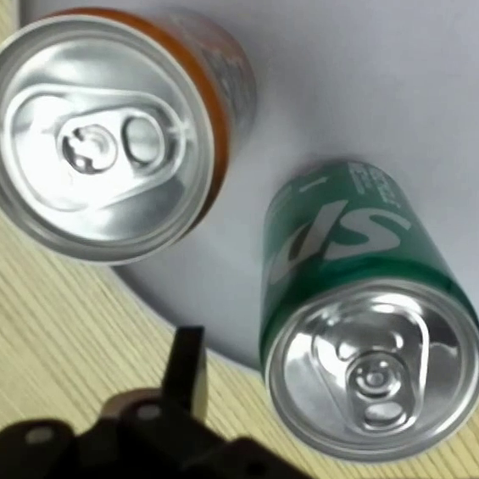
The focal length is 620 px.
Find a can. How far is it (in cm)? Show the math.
Position in the image: (373, 345)
Edge pixels: (262, 363), (448, 269)
Size in pixels = sqrt((448 - 262)**2 + (363 - 269)**2) = 208 px
Physical size ~ 5.0 cm
Depth = focal length * physical size / size in pixels = 620 * 5.0 / 208 = 14.9 cm
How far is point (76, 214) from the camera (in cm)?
14.0
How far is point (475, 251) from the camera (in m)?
0.246
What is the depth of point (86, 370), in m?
0.279
